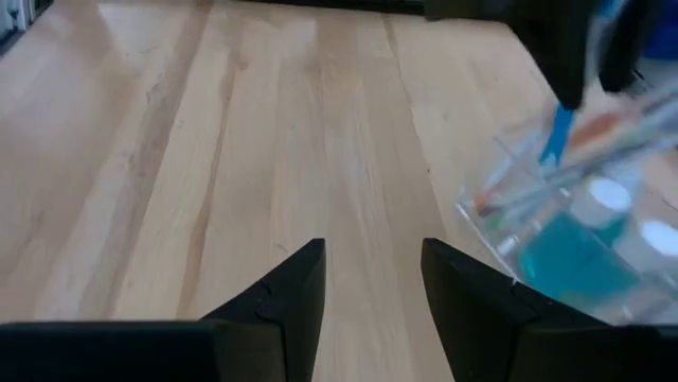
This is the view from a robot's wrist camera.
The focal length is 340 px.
For pointing at the cup @ <573, 255>, the required shift in the wrist image is down.
Along where the gripper points, the separation between its tips and the cup @ <573, 255> is 4 inches.
The lateral offset of the cup @ <573, 255> from the gripper fingertips is 6 inches right.
